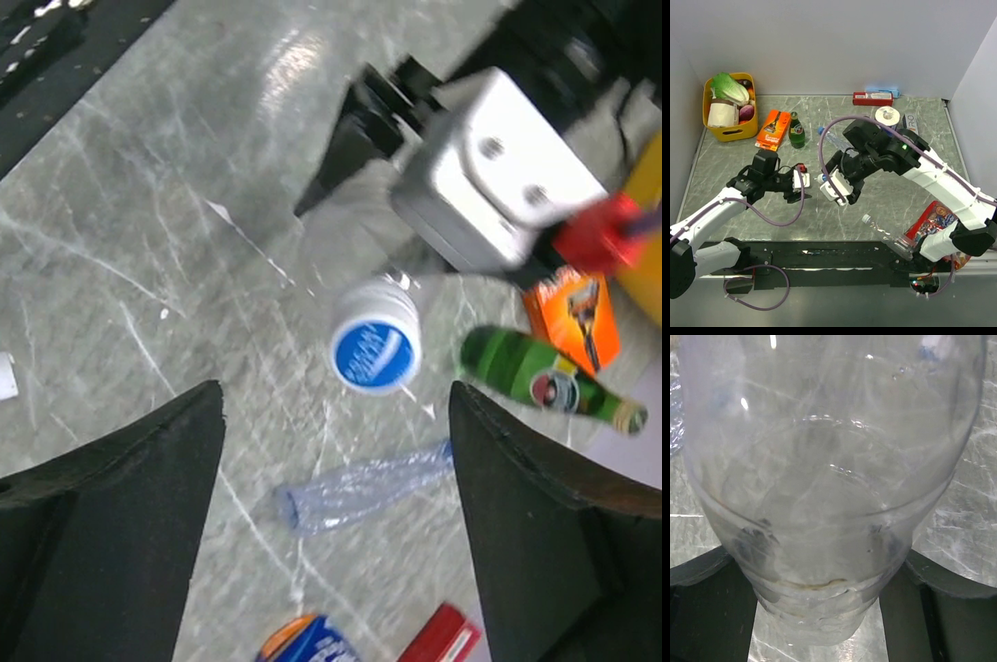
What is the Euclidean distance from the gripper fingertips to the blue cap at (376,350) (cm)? 2.7
